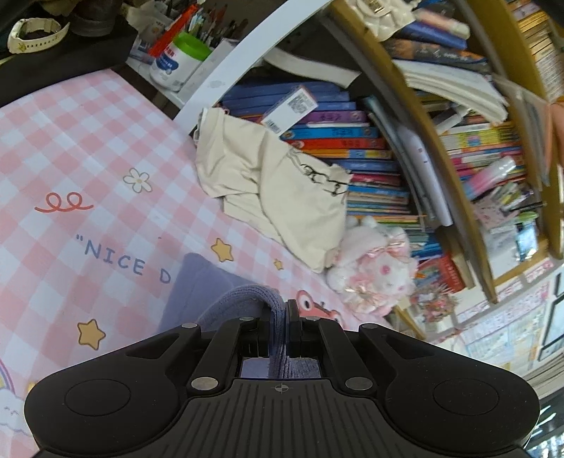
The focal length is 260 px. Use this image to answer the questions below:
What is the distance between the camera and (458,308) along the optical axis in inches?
27.89

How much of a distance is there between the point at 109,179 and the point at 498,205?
703mm

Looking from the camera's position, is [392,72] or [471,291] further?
[471,291]

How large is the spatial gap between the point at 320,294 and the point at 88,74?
1.797 ft

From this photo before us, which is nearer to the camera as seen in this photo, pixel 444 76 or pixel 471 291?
pixel 444 76

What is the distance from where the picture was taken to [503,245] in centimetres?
46.1

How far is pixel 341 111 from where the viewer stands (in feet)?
1.406

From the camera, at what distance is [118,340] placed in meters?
0.176

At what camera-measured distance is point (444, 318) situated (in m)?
0.731

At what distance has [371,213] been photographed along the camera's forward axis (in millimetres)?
561

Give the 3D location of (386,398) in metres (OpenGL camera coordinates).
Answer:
(0.025, -0.037, -0.052)

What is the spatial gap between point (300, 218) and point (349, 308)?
218 millimetres

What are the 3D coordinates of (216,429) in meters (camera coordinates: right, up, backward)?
(-0.014, -0.039, -0.043)

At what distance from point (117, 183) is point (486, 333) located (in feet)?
6.407

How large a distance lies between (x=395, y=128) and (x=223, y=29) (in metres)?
0.426

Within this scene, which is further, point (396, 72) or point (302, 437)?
point (396, 72)

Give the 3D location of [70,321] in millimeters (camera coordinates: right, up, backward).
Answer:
(-166, -61, -149)

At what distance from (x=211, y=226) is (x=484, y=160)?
565 millimetres

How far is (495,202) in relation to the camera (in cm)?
45.0

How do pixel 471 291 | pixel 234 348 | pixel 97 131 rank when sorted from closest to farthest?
pixel 234 348 → pixel 97 131 → pixel 471 291

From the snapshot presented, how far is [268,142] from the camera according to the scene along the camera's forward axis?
0.379m

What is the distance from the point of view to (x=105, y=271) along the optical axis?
0.195 metres

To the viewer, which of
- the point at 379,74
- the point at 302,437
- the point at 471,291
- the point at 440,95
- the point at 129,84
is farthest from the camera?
the point at 471,291
